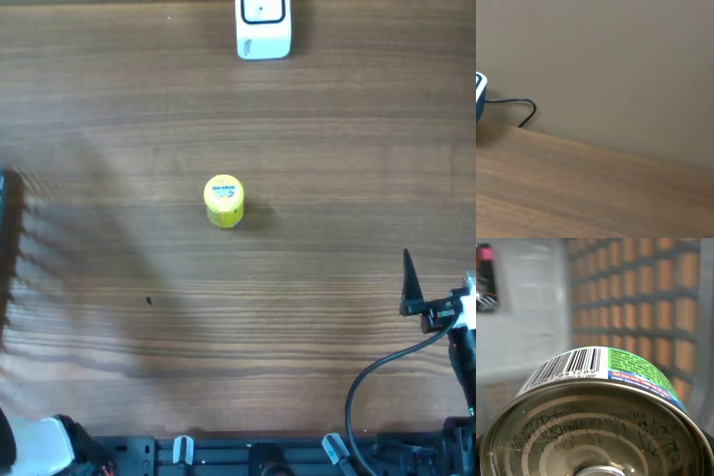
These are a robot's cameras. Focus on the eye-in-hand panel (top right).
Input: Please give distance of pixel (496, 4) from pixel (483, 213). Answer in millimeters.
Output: approx. 365 mm
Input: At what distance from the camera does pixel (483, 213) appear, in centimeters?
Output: approx. 38.6 cm
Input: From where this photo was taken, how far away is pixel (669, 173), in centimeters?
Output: approx. 60.8 cm
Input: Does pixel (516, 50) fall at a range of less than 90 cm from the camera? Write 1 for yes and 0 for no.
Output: 1
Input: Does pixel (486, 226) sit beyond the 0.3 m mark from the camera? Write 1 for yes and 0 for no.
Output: 1
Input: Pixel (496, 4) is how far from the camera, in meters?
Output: approx. 0.582 m
